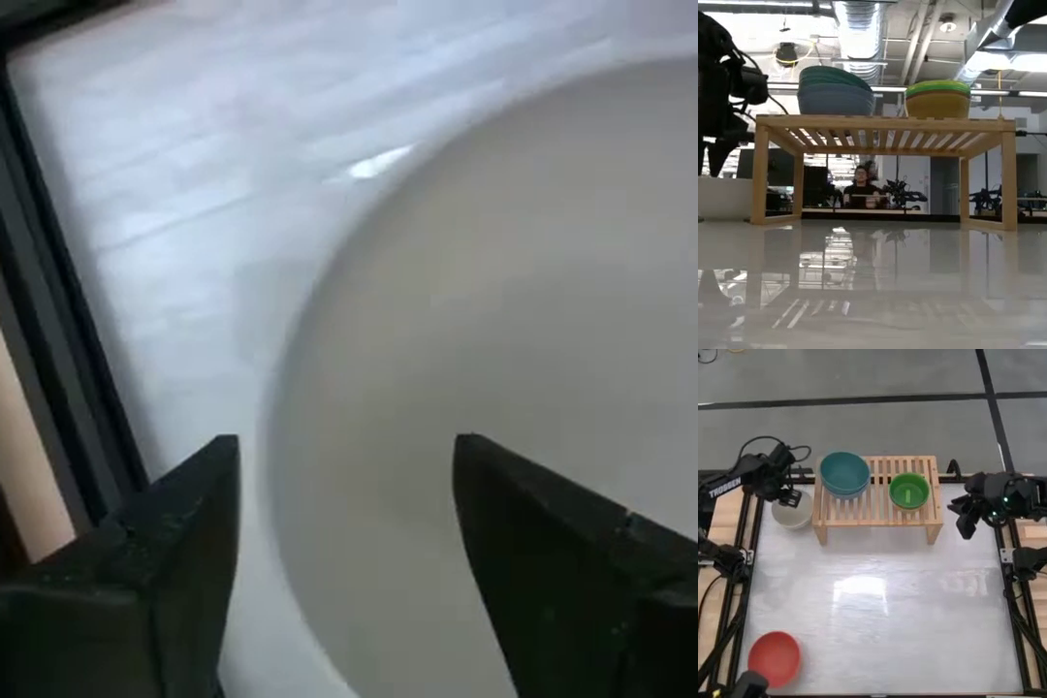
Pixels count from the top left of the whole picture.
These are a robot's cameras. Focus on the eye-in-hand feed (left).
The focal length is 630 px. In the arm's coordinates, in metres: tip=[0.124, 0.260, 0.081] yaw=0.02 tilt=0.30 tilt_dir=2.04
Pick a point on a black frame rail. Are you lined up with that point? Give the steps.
Black frame rail: at (34, 332)
Spot straight below the gripper: (362, 394)
Gap right in the picture ≈ -0.100 m
Gap up in the picture ≈ 0.020 m
Picture right, in the arm's axes = (cos(yaw), sin(yaw)) = (cos(0.02), sin(0.02)) = (1.000, 0.020)
Picture up, in the arm's axes = (-sin(yaw), cos(yaw)) = (-0.020, 1.000)
Move = gap right × picture right + gap up × picture up = -0.100 × (1.000, 0.020) + 0.020 × (-0.020, 1.000) = (-0.100, 0.018) m
Target = tip + move = (0.124, 0.260) + (-0.100, 0.018) = (0.024, 0.278) m
Distance to move = √((-0.100)² + 0.018²) = 0.102 m
Lined up (within 0.02 m)? 0.102 ≥ 0.02, so no
